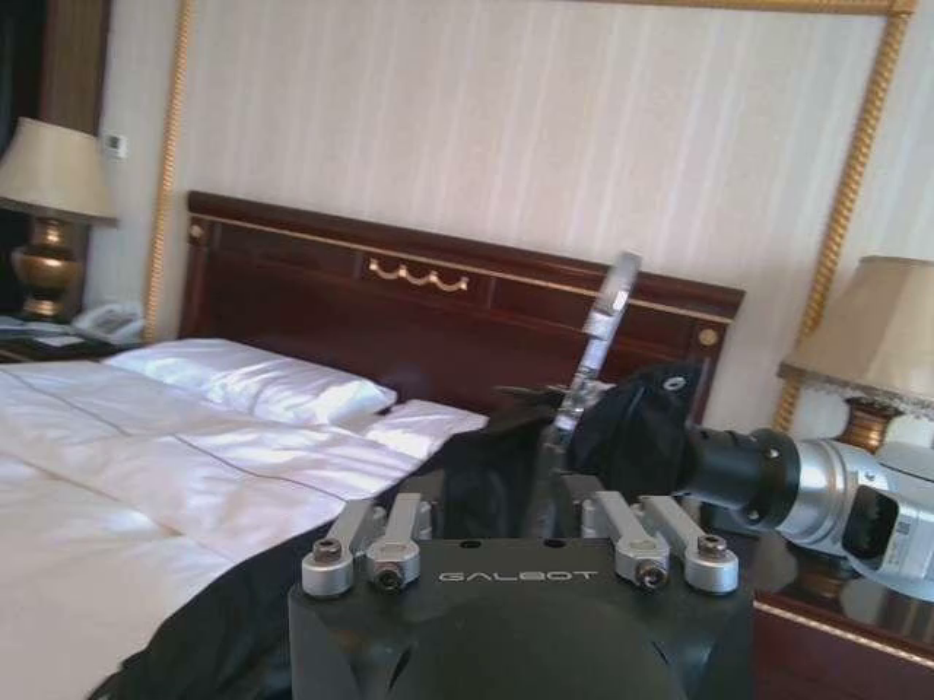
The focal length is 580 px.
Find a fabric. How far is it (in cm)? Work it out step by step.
Position in the image: (257, 382)
Endpoints: (135, 350), (372, 413)
Size in pixels = sqrt((372 - 135)^2 + (413 - 350)^2) = 245 px
Physical size: about 78.4 cm
Depth = focal length * physical size / size in pixels = 580 * 78.4 / 245 = 185.6 cm
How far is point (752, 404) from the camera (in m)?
1.65
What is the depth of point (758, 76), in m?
1.59
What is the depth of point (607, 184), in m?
1.74
